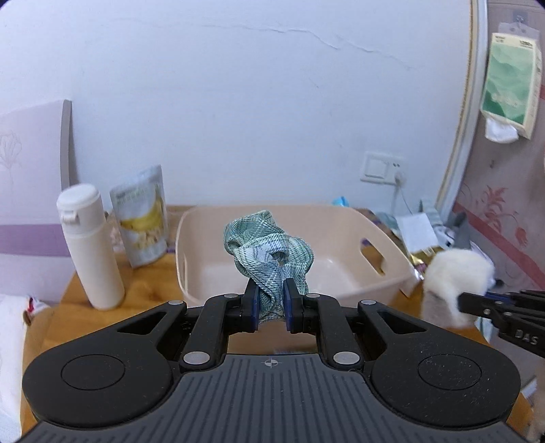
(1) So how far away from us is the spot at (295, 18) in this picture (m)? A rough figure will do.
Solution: 0.45 meters.
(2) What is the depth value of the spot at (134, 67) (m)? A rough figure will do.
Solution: 0.43 meters.
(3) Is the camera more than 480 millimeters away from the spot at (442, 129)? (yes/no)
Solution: Yes.
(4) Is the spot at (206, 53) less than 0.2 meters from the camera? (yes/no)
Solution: No.
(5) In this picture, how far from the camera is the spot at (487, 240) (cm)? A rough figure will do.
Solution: 62 centimeters.
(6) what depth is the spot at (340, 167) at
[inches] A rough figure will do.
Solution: 26 inches.
